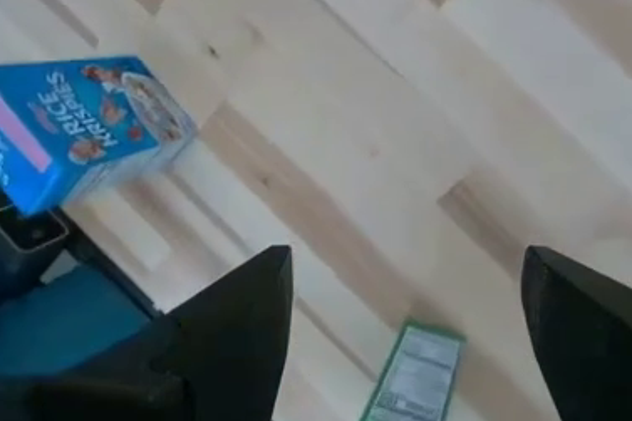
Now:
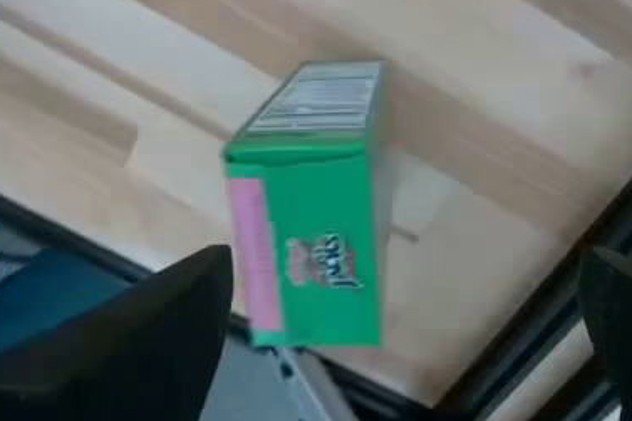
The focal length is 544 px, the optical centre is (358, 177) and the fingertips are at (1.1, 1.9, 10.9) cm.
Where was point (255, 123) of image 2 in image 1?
[371, 412]
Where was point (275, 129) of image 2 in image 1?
out of view
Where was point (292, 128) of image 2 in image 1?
out of view
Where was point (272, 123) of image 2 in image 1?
[381, 416]
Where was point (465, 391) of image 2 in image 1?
out of view
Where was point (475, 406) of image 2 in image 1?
out of view
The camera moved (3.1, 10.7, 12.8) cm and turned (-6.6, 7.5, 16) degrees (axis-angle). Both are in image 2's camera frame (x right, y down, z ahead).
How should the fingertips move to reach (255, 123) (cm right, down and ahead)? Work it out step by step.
In image 1: (371, 412)
Lens distortion: small
With the camera's turn undone = (371, 412) rotated by (6.6, -7.5, -16) degrees = (355, 339)
Disparity in y = 339 − 123 = 216 px
Pixels from centre = 339 − 177 = 162 px
Depth = (focal length × move down − pixels from centre × move ahead) / disparity = (544 × 10.7 − 162 × 12.8) / 216 = (5820.8 − 2073.6) / 216 = 3747.2 / 216 = 17.3 cm
Right of the camera = (x − centre x) × depth / focal length = (255 − 358) × 17.3 / 544 = -3.3 cm
Down from the camera = (y − centre y) × depth / focal length = (123 − 177) × 17.3 / 544 = -1.7 cm
Offset = (right, down, depth) − fingertips = (-3.3, -1.7, 17.3) − (1.1, 1.9, 10.9) = (-4.4, -3.6, 6.4) cm
Would closing now pinch that exact spot? no
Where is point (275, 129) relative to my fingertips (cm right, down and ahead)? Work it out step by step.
In image 1: out of view, so can't triangulate
Depth by eye ≈ 17.0 cm
Right of the camera = (x − centre x) × depth / focal length = (275 − 358) × 17.0 / 544 = -2.6 cm
Down from the camera = (y − centre y) × depth / focal length = (129 − 177) × 17.0 / 544 = -1.5 cm
Offset = (right, down, depth) − fingertips = (-2.6, -1.5, 17.0) − (1.1, 1.9, 10.9) = (-3.7, -3.4, 6.1) cm
Would closing now pinch that exact spot? no
